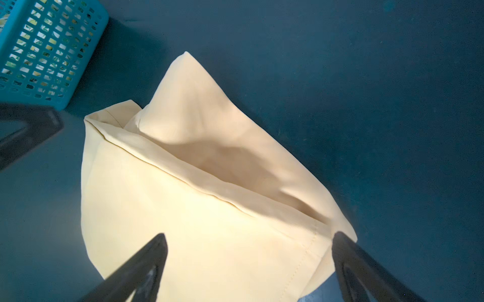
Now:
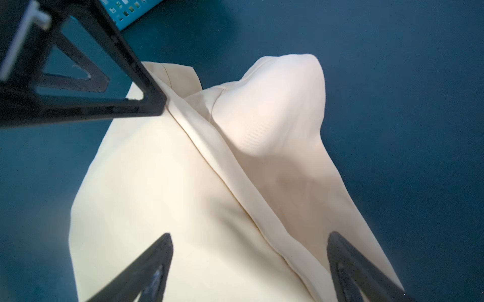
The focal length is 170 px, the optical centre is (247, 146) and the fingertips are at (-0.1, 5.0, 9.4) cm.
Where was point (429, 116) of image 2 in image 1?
[310, 46]
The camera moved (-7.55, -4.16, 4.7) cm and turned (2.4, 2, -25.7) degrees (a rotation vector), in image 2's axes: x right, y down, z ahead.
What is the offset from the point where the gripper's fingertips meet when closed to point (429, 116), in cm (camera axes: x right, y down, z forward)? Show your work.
In image 1: (310, 46)
Lens distortion: small
With the camera's turn undone = (310, 46) rotated by (-2.4, -2, 25.7) degrees = (336, 91)
Parallax in x = 336 − 429 = -93 px
Pixels from centre = 336 − 247 = 89 px
Depth = (focal length × move right − pixels from centre × move ahead) / parallax = (170 × (-7.55) − 89 × 4.7) / (-93) = (-1283.5 − 418.3) / (-93) = -1701.8 / (-93) = 18.3 cm
Right of the camera ≈ 19.7 cm
Down from the camera ≈ -3.0 cm
Offset = (right, down, depth) − fingertips = (19.7, -3.0, 18.3) − (-0.1, 5.0, 9.4) = (19.8, -8.0, 8.9) cm
Between the fingers? no
